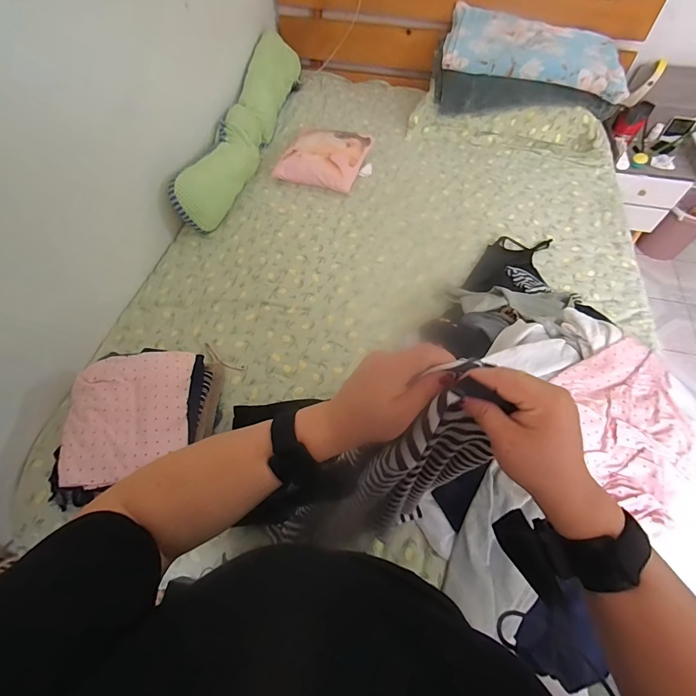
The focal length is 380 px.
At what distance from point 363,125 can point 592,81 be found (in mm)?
817

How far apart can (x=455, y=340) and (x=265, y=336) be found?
1.650 ft

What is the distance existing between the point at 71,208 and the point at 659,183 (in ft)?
7.04

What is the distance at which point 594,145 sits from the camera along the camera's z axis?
1.42m

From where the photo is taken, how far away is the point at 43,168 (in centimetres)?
88.5

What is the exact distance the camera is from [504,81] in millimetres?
1343

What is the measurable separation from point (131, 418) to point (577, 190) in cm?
156.1

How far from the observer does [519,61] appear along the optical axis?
4.267ft

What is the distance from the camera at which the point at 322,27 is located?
164.8 cm

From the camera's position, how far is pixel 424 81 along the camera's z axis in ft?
5.61

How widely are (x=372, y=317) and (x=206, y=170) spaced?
0.73 m

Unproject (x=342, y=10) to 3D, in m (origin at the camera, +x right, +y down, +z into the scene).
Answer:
(-0.023, -1.372, 1.551)

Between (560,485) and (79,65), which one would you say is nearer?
(560,485)

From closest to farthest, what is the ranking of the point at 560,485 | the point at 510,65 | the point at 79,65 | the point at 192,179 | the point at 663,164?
1. the point at 560,485
2. the point at 79,65
3. the point at 192,179
4. the point at 510,65
5. the point at 663,164

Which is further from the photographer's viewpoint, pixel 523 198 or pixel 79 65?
pixel 523 198

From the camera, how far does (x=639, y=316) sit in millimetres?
1119

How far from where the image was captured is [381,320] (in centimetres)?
106.8

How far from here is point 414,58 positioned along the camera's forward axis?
165.0cm

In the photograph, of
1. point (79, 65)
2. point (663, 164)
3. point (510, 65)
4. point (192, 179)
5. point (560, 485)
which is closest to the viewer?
point (560, 485)

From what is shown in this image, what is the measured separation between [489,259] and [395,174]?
1.680 feet

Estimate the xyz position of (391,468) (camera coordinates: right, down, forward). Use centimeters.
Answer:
(4.5, 12.4, 39.0)

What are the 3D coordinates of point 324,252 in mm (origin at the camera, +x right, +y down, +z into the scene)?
(-75, -305, 1215)

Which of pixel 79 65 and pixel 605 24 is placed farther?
pixel 605 24
